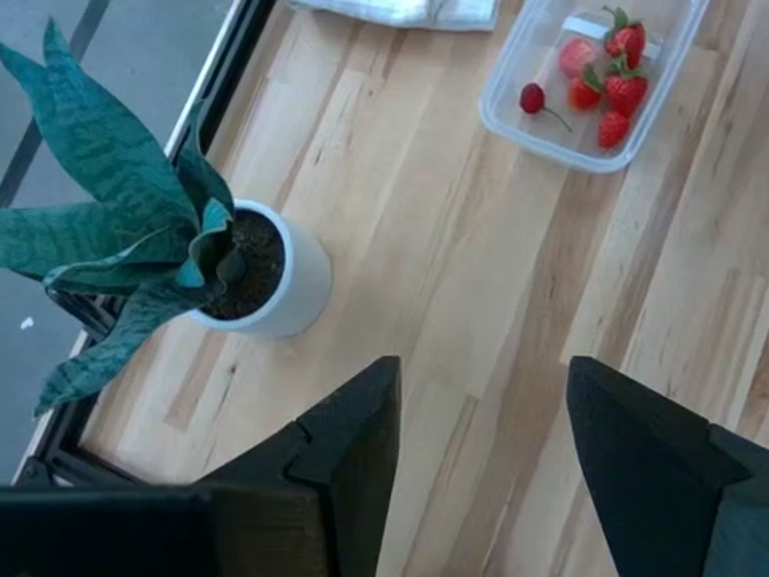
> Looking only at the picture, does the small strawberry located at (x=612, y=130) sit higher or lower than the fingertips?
higher
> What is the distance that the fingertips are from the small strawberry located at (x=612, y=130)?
34.6 centimetres
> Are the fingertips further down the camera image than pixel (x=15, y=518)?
no
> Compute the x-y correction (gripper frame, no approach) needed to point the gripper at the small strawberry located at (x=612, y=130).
right 11.7 centimetres and up 3.7 centimetres
